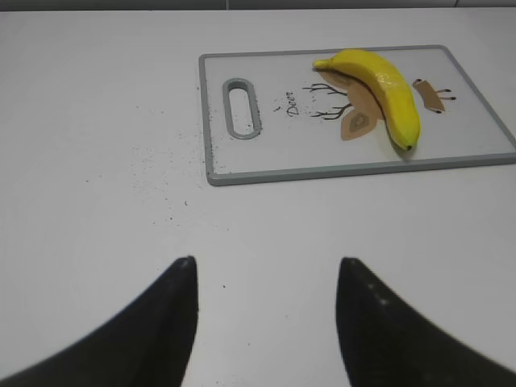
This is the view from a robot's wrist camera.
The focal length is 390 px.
### Sideways adjustment for the banana at (363,64)?
0.124 m right

### wrist cam says up or down from the tool axis for the banana at (363,64)?
up

### Estimate how much forward motion is left before the fingertips draw level with the banana at (363,64).
0.414 m

